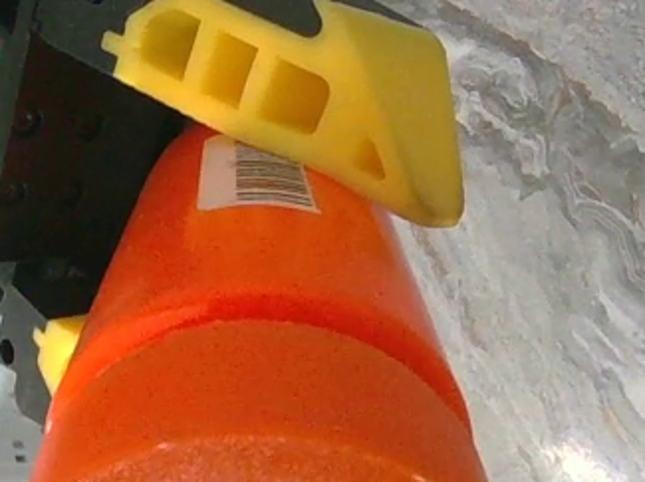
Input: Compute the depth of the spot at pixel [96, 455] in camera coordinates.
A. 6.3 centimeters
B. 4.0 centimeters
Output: A. 6.3 centimeters
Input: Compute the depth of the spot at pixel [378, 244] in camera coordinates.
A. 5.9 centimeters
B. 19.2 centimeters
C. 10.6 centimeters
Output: C. 10.6 centimeters
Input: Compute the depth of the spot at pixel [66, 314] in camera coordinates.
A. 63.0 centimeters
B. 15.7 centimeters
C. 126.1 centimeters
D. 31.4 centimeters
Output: B. 15.7 centimeters
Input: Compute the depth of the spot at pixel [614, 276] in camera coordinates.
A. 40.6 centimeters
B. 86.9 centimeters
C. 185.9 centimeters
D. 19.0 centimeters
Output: A. 40.6 centimeters
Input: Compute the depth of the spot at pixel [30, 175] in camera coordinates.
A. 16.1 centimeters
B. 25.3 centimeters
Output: A. 16.1 centimeters
